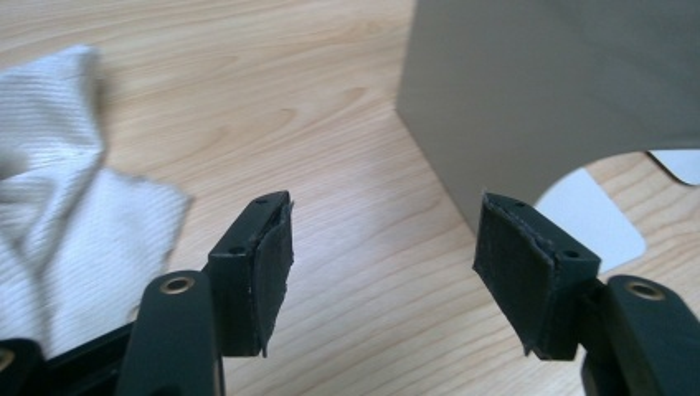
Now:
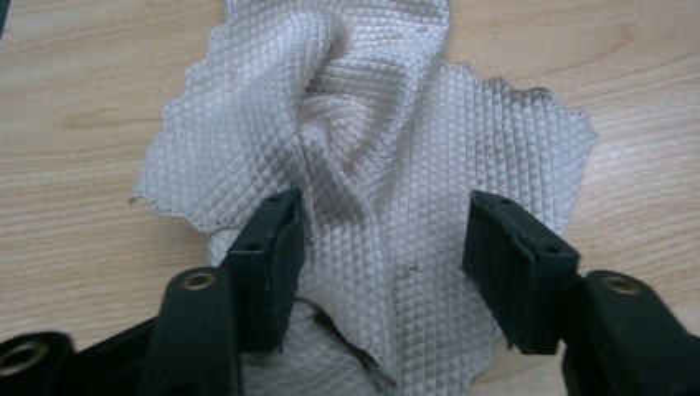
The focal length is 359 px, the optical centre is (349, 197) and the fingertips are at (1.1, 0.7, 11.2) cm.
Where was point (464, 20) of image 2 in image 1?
[120, 138]
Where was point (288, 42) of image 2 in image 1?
out of view
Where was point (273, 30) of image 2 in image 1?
out of view
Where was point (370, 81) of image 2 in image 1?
[31, 192]
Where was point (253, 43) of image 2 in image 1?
out of view
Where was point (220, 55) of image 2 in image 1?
out of view
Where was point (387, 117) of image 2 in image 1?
[41, 214]
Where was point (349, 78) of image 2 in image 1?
[14, 191]
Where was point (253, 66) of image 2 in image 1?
out of view
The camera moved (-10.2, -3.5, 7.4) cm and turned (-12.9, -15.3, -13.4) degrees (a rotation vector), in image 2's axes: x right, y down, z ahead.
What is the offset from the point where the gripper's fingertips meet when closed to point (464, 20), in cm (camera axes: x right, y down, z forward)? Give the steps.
Match in image 1: (120, 138)
Lens distortion: small
With the camera's turn undone = (120, 138) rotated by (12.9, 15.3, 13.4) degrees = (253, 23)
Parallax in x = 253 - 464 = -211 px
Pixels from centre = 253 - 349 = -96 px
Depth = (focal length · move right - pixels from centre · move ahead) / parallax = (359 · (-10.2) - (-96) · 7.4) / (-211) = (-3661.8 - (-710.4)) / (-211) = -2951.4 / (-211) = 14.0 cm
Right of the camera = (x - centre x) · depth / focal length = (464 - 349) · 14.0 / 359 = 4.5 cm
Down from the camera = (y - centre y) · depth / focal length = (20 - 197) · 14.0 / 359 = -6.9 cm
Offset = (right, down, depth) - fingertips = (4.5, -6.9, 14.0) - (1.1, 0.7, 11.2) = (3.4, -7.6, 2.8) cm
If I closed now, would that point be between the fingertips? no
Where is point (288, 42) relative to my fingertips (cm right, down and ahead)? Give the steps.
Match in image 1: out of view, so can't triangulate
Depth by eye ≈ 10.3 cm
Right of the camera = (x - centre x) · depth / focal length = (288 - 349) · 10.3 / 359 = -1.8 cm
Down from the camera = (y - centre y) · depth / focal length = (42 - 197) · 10.3 / 359 = -4.4 cm
Offset = (right, down, depth) - fingertips = (-1.8, -4.4, 10.3) - (1.1, 0.7, 11.2) = (-2.9, -5.1, -0.9) cm
If I closed now, would that point be between the fingertips? no
